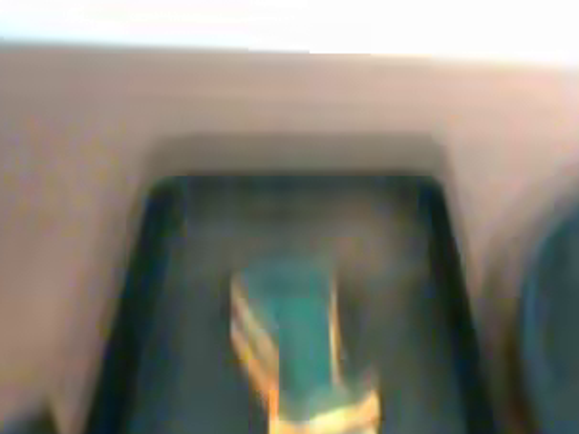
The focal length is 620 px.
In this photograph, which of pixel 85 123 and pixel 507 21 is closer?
pixel 85 123

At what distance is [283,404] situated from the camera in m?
0.292

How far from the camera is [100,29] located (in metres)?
0.567

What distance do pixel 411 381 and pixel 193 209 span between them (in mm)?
176

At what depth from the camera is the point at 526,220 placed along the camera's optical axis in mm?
386

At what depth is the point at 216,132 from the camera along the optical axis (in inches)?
18.17

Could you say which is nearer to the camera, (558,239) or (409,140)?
(558,239)

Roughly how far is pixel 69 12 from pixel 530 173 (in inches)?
16.97

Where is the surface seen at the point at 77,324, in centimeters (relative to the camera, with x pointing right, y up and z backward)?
(-11.3, -5.8, -35.3)

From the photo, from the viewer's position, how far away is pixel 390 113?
1.536 ft

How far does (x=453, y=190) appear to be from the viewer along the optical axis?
40.9cm

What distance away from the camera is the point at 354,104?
47.9 centimetres

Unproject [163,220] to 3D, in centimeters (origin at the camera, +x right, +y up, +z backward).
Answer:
(-7.6, -0.2, -39.7)

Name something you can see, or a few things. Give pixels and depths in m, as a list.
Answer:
- sponge (304, 371): 0.301 m

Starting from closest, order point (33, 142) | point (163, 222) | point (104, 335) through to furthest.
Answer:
1. point (104, 335)
2. point (163, 222)
3. point (33, 142)

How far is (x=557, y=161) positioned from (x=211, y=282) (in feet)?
0.835

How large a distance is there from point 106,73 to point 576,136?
1.221 feet

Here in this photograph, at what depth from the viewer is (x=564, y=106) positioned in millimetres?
469
